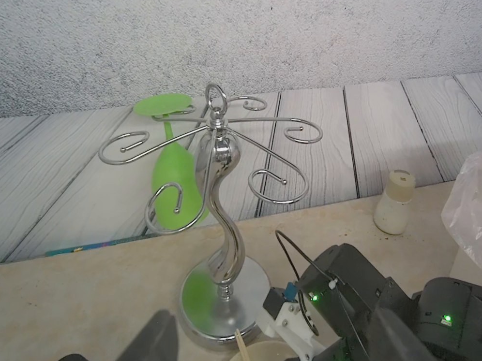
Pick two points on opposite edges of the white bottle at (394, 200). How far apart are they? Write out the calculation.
Actual span ≈ 11.8 cm
Edge pixels: (386, 233), (403, 170)
Span in pixels = sqrt((403 - 386)^2 + (233 - 170)^2) = 65 px
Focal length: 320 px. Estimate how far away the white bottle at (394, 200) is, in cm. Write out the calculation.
Depth = focal length * actual span / span in pixels = 320 * 11.8 / 65 = 58.1 cm
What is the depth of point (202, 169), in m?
0.36
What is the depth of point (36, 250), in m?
0.56
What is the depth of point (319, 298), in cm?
31.9
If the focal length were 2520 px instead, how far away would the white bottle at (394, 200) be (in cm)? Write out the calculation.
Depth = focal length * actual span / span in pixels = 2520 * 11.8 / 65 = 457.5 cm
